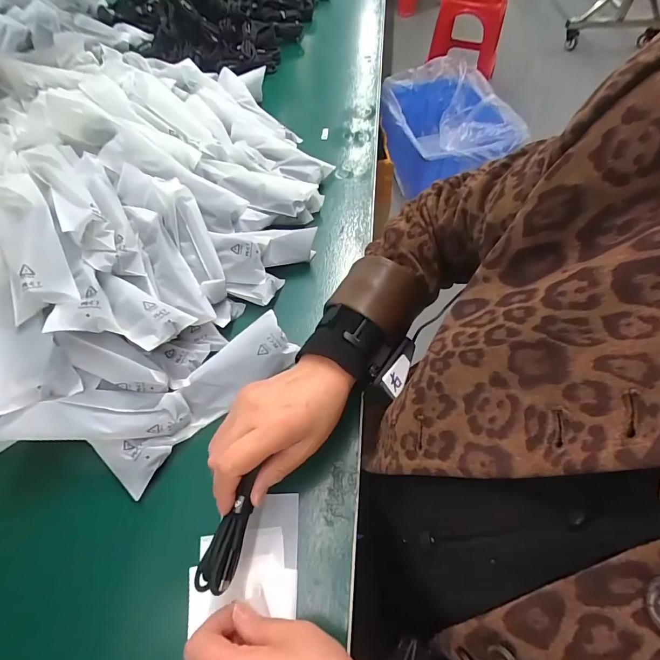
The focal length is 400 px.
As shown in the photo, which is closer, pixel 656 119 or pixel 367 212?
pixel 656 119

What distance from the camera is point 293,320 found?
0.461 meters

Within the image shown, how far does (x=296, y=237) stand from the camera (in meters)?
0.471

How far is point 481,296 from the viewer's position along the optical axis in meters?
0.257

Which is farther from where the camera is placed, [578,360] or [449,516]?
[449,516]

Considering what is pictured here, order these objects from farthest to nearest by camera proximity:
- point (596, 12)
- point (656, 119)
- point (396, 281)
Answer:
1. point (596, 12)
2. point (396, 281)
3. point (656, 119)

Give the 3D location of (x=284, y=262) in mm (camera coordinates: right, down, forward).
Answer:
(-55, -82, 483)

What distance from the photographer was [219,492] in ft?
0.906

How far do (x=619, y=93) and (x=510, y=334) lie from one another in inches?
4.92

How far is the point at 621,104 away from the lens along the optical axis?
0.189 m

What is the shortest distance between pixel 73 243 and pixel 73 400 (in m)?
0.146

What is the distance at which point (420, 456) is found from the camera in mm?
237

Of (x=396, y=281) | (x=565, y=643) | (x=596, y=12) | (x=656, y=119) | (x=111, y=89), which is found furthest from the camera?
(x=596, y=12)

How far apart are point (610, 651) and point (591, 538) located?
0.037 meters

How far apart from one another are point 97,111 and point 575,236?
1.524ft

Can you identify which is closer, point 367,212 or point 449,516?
point 449,516

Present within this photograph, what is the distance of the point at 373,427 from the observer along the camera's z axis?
44.3cm

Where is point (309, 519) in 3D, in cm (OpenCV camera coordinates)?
(-1.8, 16.5, 34.6)

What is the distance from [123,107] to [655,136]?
50.4 centimetres

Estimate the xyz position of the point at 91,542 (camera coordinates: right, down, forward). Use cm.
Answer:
(-23.1, 20.6, 38.5)

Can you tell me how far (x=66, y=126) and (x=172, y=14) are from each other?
0.521 meters

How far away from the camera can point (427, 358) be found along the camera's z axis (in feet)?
0.876

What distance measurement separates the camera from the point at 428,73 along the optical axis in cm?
168.6
